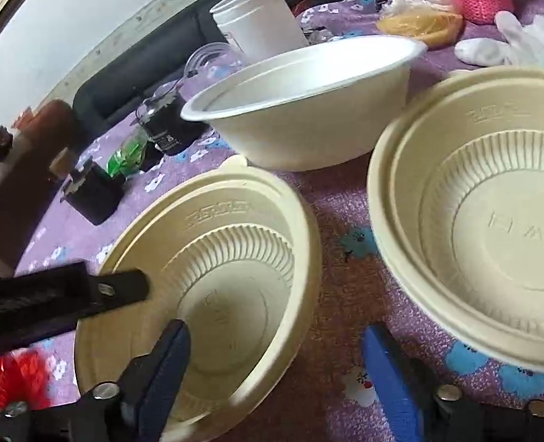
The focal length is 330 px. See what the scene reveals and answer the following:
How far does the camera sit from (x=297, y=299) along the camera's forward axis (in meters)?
0.107

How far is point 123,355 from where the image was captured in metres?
0.164

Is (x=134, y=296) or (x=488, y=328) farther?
(x=134, y=296)

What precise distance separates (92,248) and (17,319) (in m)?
0.259

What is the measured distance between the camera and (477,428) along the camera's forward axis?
5.4 cm

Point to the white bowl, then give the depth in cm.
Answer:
(307, 103), 13.7 cm

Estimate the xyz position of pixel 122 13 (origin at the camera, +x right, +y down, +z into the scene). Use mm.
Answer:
(-748, -1053, 1301)

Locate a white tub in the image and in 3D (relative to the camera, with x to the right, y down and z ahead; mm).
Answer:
(259,17), at (-14, -225, 317)

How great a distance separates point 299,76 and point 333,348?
18.7 centimetres

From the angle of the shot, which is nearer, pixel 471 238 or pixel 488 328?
pixel 488 328

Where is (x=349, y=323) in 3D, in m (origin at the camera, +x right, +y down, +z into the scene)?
(0.035, 0.046, 0.142)

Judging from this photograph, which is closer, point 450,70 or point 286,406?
point 286,406

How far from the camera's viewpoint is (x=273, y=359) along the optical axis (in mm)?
97

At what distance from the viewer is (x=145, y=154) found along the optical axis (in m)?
0.370

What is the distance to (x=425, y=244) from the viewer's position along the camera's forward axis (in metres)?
0.128

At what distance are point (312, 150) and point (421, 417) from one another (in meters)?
0.130

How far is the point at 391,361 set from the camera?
8.6 centimetres

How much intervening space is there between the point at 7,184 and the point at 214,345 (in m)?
1.502

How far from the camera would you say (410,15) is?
0.836 ft
